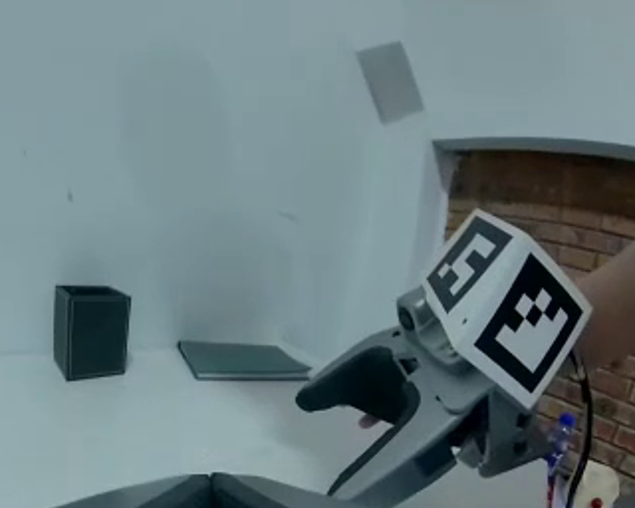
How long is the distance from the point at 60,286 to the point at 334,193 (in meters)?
0.727

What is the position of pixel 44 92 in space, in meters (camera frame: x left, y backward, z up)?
(0.372, -0.321, 0.278)

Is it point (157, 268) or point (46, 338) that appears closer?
point (46, 338)

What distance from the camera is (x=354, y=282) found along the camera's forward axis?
1.019 meters

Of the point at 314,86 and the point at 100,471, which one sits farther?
the point at 314,86

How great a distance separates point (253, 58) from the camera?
64.2 centimetres

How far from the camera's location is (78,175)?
1.214 feet

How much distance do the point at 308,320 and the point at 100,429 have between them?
661 mm

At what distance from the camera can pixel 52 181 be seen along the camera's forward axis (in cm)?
33.8

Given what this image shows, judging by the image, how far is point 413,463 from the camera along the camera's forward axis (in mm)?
143

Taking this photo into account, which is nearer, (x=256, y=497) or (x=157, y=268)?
(x=256, y=497)

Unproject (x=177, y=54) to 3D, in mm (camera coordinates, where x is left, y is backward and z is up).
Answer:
(227, -498, 390)

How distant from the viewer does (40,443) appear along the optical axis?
0.157m

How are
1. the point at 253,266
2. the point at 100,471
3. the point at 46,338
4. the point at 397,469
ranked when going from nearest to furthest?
1. the point at 397,469
2. the point at 100,471
3. the point at 46,338
4. the point at 253,266

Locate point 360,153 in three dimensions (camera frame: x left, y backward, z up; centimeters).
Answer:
(-13.9, -99.2, 31.2)

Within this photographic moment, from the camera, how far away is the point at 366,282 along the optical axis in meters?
1.028

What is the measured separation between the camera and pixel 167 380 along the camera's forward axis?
14.54 inches

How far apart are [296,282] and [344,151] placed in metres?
0.416

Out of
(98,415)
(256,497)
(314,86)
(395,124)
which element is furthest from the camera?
(395,124)

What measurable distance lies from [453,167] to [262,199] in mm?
798

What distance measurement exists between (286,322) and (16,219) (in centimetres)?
63.8

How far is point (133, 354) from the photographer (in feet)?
1.382

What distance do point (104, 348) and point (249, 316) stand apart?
1.231 ft
